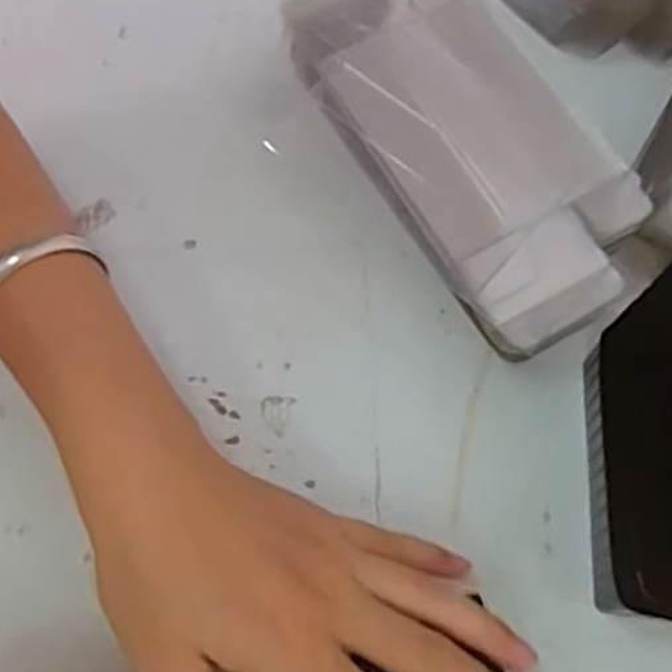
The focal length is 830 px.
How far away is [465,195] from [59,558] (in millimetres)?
222

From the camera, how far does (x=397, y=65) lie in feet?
1.261

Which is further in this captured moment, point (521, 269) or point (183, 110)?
point (183, 110)

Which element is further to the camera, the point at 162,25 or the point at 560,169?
the point at 162,25

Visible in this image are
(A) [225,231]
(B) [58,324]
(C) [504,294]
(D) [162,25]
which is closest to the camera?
(B) [58,324]

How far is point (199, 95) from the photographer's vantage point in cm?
41.3

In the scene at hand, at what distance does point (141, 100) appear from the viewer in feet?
1.349

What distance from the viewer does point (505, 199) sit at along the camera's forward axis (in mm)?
360

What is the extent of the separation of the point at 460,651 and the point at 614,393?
0.121 m

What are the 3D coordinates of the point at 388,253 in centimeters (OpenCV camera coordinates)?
(2.4, -3.9, 39.0)

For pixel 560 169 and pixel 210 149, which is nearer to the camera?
pixel 560 169

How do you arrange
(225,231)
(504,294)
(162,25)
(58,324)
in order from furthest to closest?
(162,25), (225,231), (504,294), (58,324)

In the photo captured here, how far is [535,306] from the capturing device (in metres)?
0.349

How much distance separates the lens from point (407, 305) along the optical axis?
0.381m

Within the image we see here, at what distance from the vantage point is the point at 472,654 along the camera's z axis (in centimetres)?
28.0

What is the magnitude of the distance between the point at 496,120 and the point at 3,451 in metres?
0.253

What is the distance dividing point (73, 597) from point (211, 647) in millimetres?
85

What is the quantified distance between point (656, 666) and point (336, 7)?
316 millimetres

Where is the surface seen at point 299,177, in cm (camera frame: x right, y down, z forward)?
(-1.8, -7.7, 39.9)

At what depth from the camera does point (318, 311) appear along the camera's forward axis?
374 millimetres

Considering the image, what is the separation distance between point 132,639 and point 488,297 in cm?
19.1

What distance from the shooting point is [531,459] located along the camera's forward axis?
0.361 m

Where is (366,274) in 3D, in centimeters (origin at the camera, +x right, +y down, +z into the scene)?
(1.4, -2.8, 38.5)
